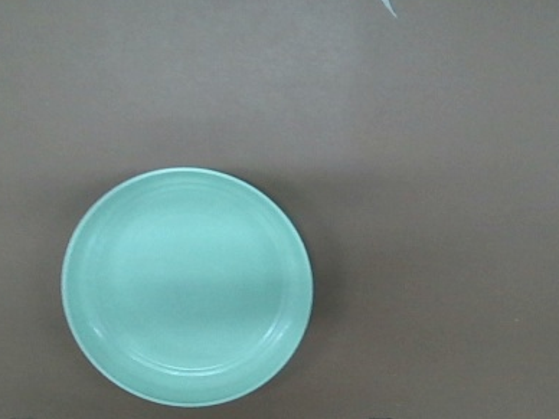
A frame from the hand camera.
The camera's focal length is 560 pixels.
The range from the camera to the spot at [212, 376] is 465 millimetres.
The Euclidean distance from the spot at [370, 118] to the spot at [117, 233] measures 223 millimetres.
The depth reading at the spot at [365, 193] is 459 millimetres.
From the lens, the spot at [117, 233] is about 444 millimetres away.
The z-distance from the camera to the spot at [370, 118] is 449 millimetres.
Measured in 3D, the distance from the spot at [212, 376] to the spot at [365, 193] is 198 millimetres.
